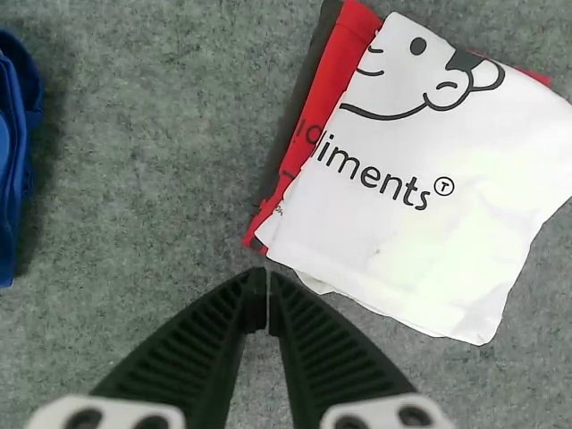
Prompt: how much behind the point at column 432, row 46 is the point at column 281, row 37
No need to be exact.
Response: 0.04 m behind.

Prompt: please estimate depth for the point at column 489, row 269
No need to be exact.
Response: Approximately 0.24 m.

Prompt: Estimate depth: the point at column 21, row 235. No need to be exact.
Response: Close to 0.26 m.

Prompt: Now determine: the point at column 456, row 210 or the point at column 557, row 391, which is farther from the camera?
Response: The point at column 557, row 391, I'd say.

